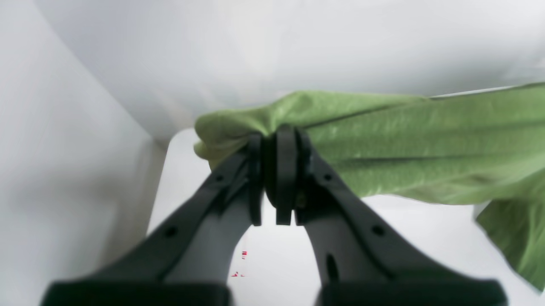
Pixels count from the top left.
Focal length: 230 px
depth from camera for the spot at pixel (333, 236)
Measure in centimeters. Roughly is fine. 7 cm.
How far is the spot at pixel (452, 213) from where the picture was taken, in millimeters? 427 mm.
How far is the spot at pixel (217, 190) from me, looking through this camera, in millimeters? 78 mm.
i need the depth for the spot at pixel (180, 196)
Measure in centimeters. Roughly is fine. 60 cm.
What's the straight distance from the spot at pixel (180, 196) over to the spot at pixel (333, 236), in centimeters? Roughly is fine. 60 cm.
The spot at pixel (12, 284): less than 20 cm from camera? No.
